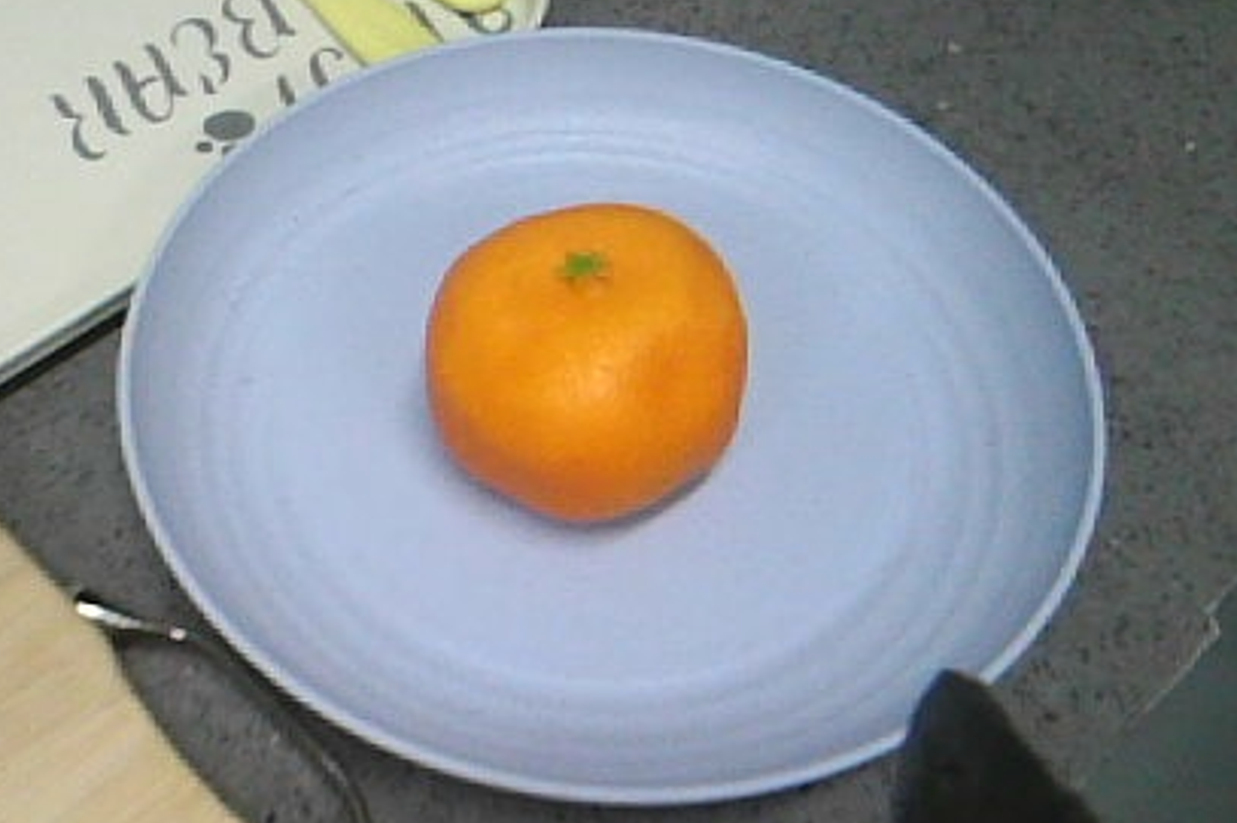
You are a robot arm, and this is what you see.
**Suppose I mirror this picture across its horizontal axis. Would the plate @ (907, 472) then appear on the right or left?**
Right.

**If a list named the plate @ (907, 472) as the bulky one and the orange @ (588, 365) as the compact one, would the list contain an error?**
No.

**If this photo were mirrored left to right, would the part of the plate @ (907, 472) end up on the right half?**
No.

